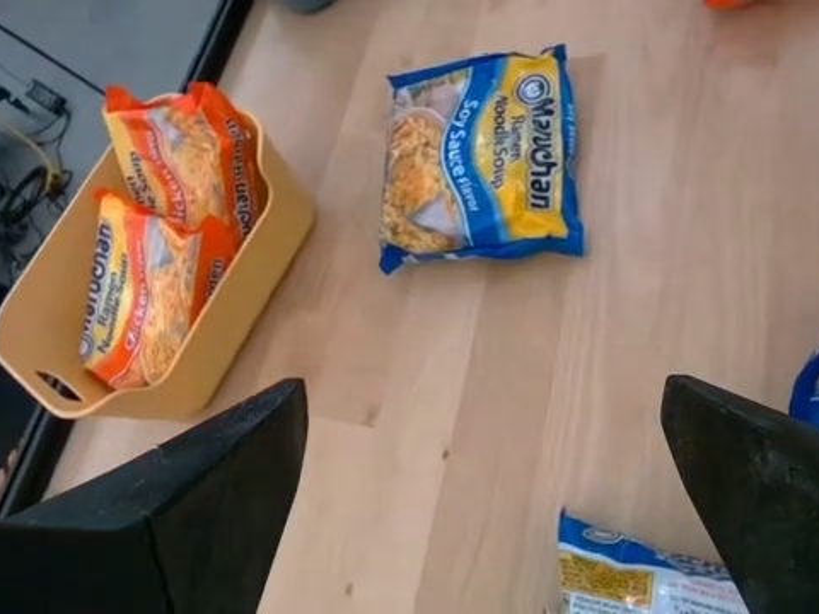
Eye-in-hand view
### By how much, and which way, is the orange packet at (x=157, y=261) off to the side of the gripper? Tell me briefly.
Maybe 0.180 m left.

### What's the approach distance from the fingertips to the blue-white packet at (x=621, y=577)? Tell me briefly.
0.061 m more.

### Advance the TCP 0.1 m along its approach direction: would it remain short of the orange packet at (x=157, y=261)? (Y/N)
Y

### Give the vertical distance between the gripper's pointing direction and the blue-white packet at (x=621, y=577) in the hand-mounted camera view. Tell me briefly.
Should be 0.105 m down.

### Work out how far the gripper fingertips are from the blue-and-yellow noodle packet at (x=480, y=190). Tell me briefly.
Distance is 0.211 m.

